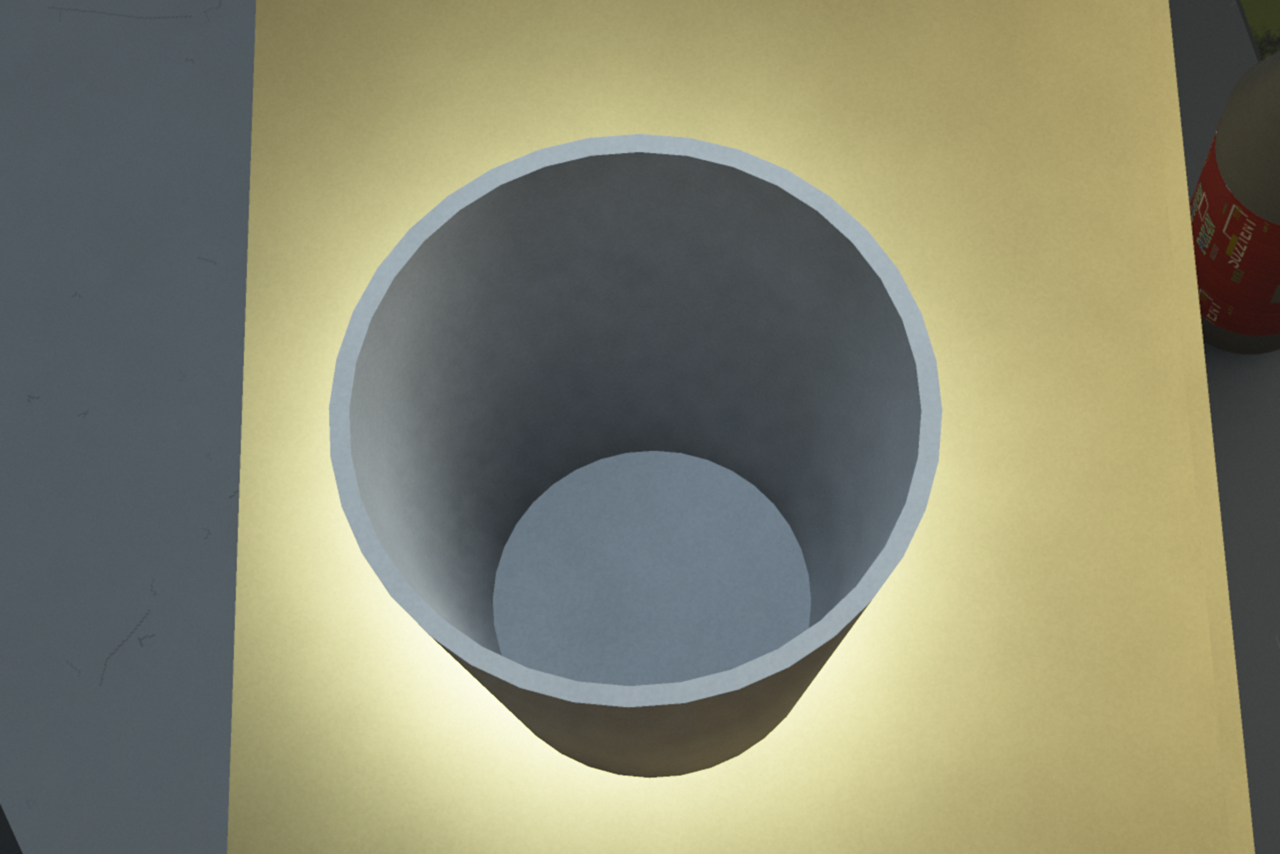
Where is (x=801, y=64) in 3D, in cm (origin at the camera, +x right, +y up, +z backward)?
(3.1, 6.9, -52.2)

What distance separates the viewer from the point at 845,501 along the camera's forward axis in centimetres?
44.8

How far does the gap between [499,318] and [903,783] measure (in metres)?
0.110

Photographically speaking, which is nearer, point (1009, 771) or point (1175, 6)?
point (1009, 771)

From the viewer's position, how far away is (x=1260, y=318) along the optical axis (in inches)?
31.89

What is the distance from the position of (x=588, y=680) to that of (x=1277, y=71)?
13.16 inches

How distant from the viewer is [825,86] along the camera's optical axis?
52.0cm

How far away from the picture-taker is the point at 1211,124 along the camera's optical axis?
865 mm

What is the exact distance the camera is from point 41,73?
0.882m

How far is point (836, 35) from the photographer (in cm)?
52.4

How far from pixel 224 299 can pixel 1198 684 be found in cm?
44.6

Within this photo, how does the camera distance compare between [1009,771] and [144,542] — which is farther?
[144,542]

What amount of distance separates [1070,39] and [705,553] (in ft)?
0.412

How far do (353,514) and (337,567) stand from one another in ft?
0.331

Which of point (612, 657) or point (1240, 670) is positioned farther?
point (1240, 670)

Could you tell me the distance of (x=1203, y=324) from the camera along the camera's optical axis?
2.721 ft

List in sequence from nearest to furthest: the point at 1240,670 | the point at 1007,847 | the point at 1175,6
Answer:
1. the point at 1007,847
2. the point at 1240,670
3. the point at 1175,6

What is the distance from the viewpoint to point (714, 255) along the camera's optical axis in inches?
16.95

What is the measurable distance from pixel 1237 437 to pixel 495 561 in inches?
15.84

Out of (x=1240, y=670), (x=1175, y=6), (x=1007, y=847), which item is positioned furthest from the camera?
(x=1175, y=6)

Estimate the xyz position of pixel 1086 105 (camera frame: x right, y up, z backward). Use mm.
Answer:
(84, 61, -517)

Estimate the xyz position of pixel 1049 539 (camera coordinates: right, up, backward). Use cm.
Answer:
(7.3, -2.0, -48.7)

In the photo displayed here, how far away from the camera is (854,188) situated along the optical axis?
513mm
